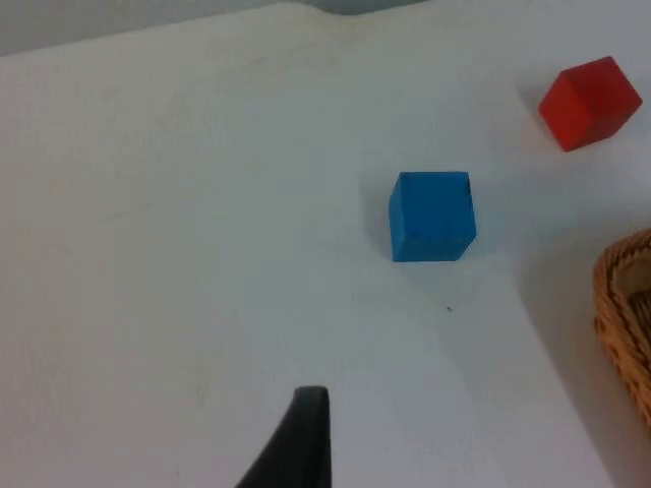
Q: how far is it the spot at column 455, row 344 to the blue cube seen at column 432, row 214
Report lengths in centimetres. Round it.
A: Measured point to point, the spot at column 455, row 344 and the blue cube seen at column 432, row 214 are 9cm apart.
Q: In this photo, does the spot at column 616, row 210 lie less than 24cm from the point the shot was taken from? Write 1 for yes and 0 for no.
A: 0
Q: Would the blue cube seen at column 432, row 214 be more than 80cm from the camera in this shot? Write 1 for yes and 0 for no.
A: 0
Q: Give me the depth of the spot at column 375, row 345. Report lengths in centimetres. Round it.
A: The spot at column 375, row 345 appears at a camera distance of 43cm.
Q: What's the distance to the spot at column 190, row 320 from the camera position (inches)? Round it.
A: The spot at column 190, row 320 appears at a camera distance of 17in.
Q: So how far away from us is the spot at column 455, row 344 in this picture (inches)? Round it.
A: Seen from the camera, the spot at column 455, row 344 lies at a depth of 17in.
